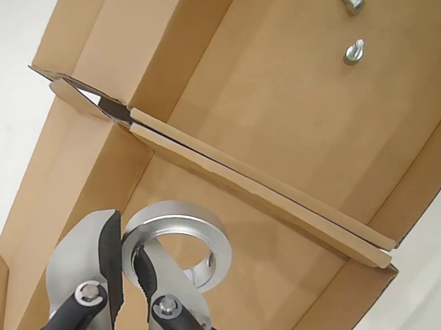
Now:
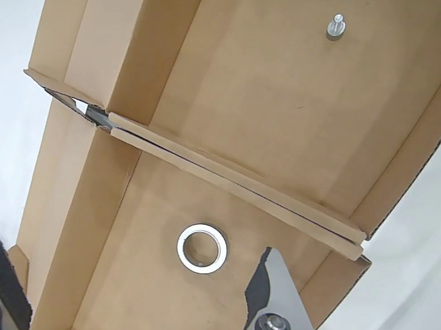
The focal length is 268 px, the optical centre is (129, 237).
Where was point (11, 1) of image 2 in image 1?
[5, 10]
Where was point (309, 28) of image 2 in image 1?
[328, 52]
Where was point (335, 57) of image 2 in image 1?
[351, 80]
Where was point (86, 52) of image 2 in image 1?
[100, 53]
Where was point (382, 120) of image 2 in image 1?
[393, 141]
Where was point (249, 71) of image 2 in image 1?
[268, 86]
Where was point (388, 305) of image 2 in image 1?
[395, 320]
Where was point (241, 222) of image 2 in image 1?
[253, 232]
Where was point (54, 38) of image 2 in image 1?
[63, 38]
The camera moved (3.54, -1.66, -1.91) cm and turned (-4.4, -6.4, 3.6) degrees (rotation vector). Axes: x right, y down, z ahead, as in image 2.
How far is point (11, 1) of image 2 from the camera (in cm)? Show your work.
In image 1: (5, 10)
Lens distortion: too large to triangulate
Depth by eye ~ 124.3 cm
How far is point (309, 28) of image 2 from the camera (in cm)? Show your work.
In image 1: (328, 52)
Lens distortion: too large to triangulate
Depth by eye ~ 19.8 cm
